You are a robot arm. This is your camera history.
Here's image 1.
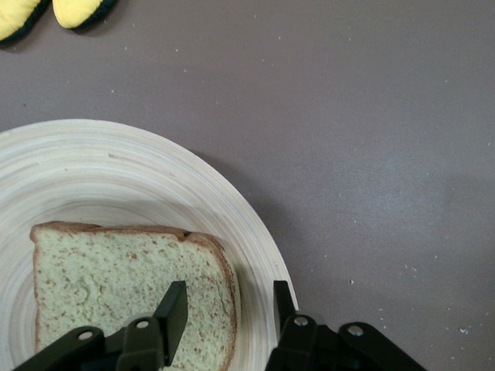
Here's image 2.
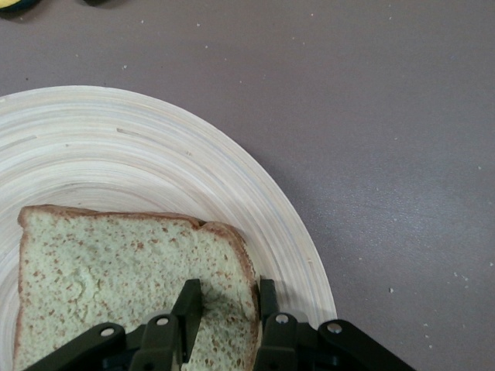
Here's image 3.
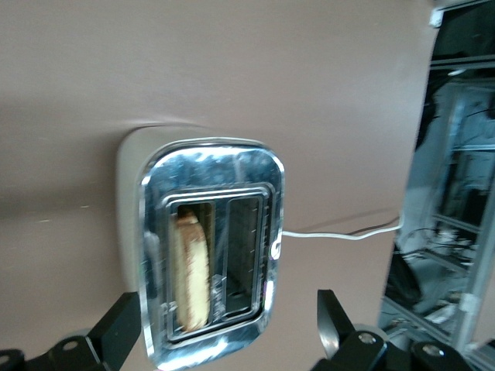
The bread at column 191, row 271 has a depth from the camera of 27.7 centimeters.
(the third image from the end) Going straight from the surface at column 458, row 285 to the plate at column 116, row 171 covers 25.8 centimeters.
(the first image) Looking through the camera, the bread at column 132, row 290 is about 19.7 centimeters away.
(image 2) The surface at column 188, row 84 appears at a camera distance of 21.6 centimeters.
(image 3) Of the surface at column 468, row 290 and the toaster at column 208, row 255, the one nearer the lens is the toaster at column 208, row 255.
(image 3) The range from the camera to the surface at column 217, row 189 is 27.9 centimeters.
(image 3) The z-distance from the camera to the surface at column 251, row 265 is 34.0 centimeters.
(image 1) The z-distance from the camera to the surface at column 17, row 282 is 22.9 centimeters.
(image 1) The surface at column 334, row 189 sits 22.4 centimeters from the camera.
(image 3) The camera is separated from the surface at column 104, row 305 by 43.9 centimeters.
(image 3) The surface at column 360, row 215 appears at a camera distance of 66.0 centimeters.
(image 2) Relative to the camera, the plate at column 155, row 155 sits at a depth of 18.2 centimeters.
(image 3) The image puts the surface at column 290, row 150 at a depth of 52.8 centimeters.
